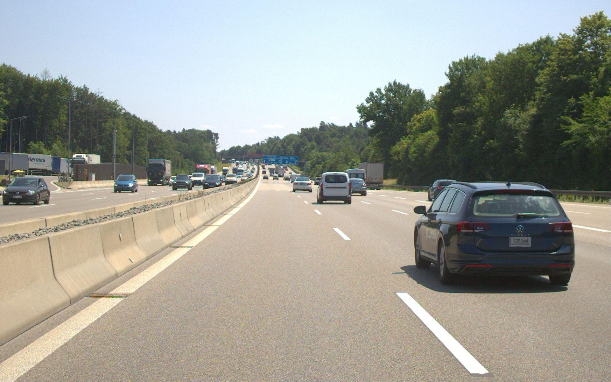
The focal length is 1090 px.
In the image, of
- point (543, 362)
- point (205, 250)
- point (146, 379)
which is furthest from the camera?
point (205, 250)

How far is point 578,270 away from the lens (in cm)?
1300

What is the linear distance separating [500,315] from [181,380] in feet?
16.6

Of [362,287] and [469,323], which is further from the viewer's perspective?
[362,287]

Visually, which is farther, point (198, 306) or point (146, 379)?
point (198, 306)

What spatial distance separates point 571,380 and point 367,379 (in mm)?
1563

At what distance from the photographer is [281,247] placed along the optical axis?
23791mm

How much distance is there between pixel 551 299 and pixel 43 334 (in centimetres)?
645

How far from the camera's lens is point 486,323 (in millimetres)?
11514

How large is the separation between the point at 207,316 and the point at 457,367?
13.1ft

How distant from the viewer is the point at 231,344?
1003 cm

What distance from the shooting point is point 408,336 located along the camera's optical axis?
10.5 meters

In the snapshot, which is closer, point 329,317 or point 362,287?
point 329,317

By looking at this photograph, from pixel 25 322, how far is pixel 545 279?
6069mm

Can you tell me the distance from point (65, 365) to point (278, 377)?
1.79 metres

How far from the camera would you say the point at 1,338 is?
9470 mm

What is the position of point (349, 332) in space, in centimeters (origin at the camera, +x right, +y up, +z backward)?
(45, -142, -1076)

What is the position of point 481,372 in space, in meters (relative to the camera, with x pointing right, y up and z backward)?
(1.40, -1.45, -8.57)

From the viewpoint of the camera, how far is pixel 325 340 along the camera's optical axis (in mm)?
10475

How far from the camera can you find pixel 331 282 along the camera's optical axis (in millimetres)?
15848

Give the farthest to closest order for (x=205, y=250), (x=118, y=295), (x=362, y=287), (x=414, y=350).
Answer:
(x=205, y=250), (x=362, y=287), (x=118, y=295), (x=414, y=350)

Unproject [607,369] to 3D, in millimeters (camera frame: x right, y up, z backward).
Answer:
(2456, -1458, -8798)

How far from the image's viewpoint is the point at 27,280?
11.2 meters
